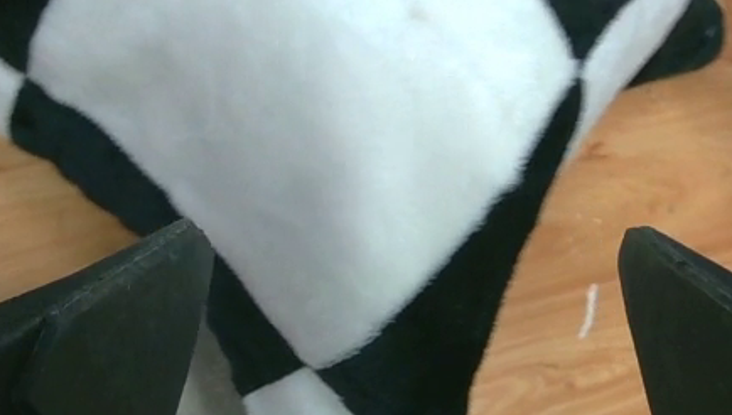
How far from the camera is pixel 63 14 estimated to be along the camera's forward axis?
0.229 metres

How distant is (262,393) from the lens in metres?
0.287

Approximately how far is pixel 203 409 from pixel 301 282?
113 mm

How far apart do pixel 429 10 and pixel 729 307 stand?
0.141 meters

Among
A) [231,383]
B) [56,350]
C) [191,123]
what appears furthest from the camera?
[231,383]

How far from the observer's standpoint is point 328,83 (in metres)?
0.212

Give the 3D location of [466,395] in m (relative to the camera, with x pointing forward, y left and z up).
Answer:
(0.263, -0.036, -0.066)

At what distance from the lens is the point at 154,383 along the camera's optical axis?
12.5 cm

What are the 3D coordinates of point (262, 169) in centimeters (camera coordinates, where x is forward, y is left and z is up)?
(22.8, 3.2, 1.2)

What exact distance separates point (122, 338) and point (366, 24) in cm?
12.7

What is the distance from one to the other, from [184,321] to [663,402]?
8.6cm

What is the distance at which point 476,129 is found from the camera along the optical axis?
0.219m

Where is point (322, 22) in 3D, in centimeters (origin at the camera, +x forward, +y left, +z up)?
(20.9, 1.2, 5.4)

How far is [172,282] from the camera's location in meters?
0.132

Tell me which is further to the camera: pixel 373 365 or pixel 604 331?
pixel 604 331

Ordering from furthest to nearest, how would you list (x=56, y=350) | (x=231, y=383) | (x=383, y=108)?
(x=231, y=383) → (x=383, y=108) → (x=56, y=350)

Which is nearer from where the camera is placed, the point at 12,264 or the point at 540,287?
the point at 12,264

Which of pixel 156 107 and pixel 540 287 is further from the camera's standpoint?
pixel 540 287

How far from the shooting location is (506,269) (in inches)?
9.44

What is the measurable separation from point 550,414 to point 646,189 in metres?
0.157

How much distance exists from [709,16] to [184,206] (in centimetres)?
34.4

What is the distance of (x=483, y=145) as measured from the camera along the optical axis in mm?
220

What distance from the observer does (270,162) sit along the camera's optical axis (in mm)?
225
